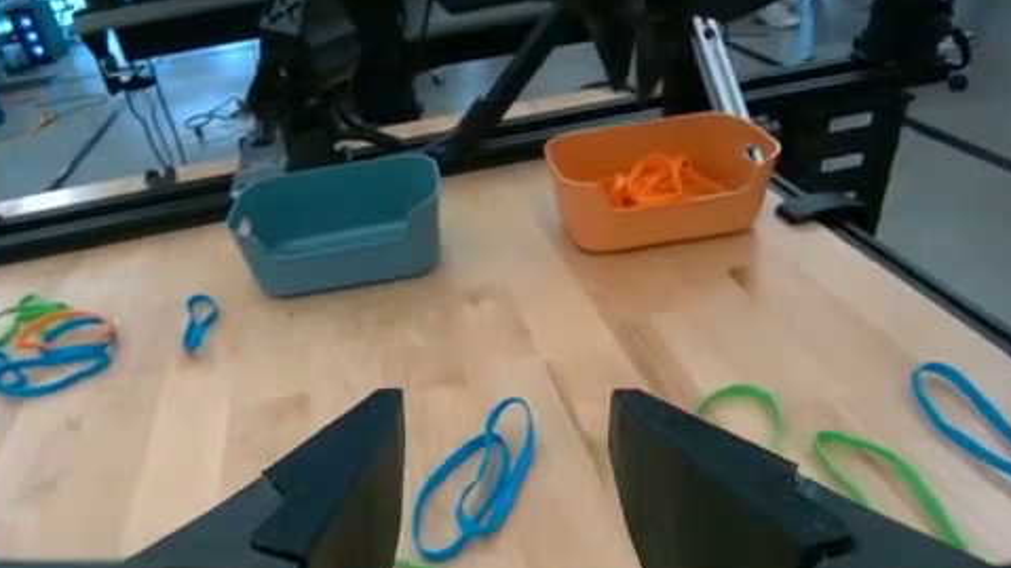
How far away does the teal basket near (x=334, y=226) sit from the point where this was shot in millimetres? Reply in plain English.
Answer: Roughly 564 mm.
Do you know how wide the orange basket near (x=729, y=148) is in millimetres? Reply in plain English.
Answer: Best guess: 147 mm.
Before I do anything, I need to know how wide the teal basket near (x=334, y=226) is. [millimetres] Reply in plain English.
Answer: Close to 141 mm.
